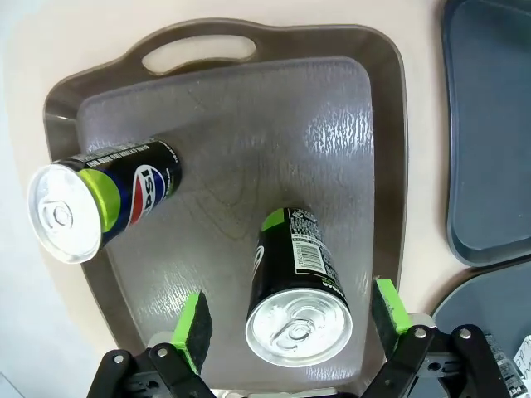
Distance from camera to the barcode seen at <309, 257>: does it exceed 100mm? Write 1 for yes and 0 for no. 1
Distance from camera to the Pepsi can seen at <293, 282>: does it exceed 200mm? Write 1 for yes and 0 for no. 0
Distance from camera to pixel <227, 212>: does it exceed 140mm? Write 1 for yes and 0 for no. 1
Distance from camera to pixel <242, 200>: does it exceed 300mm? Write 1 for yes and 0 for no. 0
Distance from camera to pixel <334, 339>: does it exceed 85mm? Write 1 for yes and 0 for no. 1
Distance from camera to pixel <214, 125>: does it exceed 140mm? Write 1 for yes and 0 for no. 1
